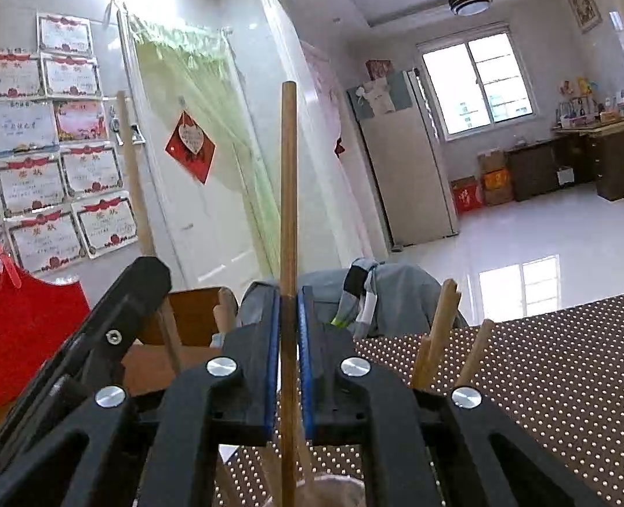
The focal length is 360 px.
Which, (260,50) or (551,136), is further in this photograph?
(551,136)

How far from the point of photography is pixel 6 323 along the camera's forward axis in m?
0.602

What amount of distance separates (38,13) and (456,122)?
4.314m

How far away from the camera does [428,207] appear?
3467mm

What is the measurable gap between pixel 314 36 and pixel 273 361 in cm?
352.7

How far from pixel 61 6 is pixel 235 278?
1.667m

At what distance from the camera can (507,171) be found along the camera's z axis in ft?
12.168

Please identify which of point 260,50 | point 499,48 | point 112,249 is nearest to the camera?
point 112,249

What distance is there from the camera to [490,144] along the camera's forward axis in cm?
389.2

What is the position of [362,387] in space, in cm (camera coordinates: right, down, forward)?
(1.2, 3.1, 7.7)

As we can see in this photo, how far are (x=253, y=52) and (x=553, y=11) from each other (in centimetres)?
383.5

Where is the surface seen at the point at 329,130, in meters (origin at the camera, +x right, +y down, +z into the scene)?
(0.135, -0.881, 2.498)

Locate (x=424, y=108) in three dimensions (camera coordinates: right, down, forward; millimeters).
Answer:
(1113, -1370, 3180)

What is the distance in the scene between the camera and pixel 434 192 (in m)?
3.405

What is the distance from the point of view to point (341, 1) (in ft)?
9.247

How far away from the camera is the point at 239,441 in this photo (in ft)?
0.234

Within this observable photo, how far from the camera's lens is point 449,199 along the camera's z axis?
3.398 meters

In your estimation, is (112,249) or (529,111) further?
(529,111)

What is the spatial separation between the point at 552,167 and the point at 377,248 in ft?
7.744

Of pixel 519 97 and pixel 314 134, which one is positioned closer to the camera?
pixel 314 134

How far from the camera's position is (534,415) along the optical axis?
0.297m

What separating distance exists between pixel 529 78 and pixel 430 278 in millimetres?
4228

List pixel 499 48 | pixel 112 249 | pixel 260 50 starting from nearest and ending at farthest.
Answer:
pixel 112 249 < pixel 260 50 < pixel 499 48
